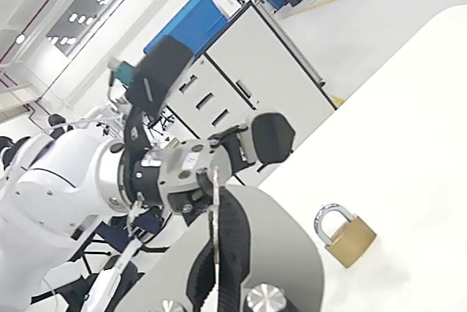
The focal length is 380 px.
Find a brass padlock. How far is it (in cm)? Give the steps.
Position in the image: (354, 235)
Endpoints: (326, 247), (355, 216)
Span in the image = sqrt((355 - 326)^2 + (247 - 216)^2) = 42 px
True span ≈ 4.0 cm
Depth = focal length * true span / span in the image = 380 * 4.0 / 42 = 36.2 cm
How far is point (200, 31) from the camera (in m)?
2.02
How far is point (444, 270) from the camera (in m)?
0.28
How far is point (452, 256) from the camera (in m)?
0.28
